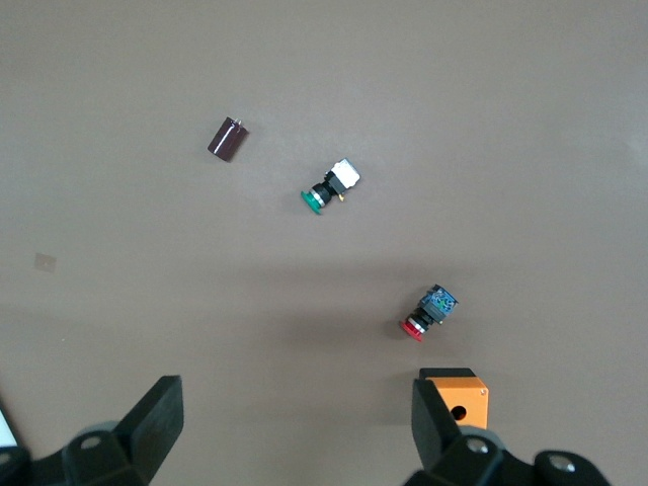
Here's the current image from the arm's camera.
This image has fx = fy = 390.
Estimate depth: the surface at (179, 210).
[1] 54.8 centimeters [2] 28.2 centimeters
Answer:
[1] 54.8 centimeters
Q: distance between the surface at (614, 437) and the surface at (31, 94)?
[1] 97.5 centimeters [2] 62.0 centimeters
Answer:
[1] 97.5 centimeters
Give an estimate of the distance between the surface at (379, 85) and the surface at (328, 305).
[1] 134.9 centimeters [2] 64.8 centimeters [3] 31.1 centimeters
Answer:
[3] 31.1 centimeters
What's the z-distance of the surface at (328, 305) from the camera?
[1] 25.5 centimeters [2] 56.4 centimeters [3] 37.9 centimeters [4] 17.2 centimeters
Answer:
[2] 56.4 centimeters
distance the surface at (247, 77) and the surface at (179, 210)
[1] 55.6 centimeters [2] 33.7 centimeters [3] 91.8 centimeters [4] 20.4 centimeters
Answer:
[4] 20.4 centimeters
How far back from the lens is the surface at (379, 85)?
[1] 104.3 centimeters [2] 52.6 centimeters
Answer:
[2] 52.6 centimeters
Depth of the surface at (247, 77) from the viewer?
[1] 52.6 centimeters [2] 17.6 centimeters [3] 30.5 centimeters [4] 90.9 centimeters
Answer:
[1] 52.6 centimeters
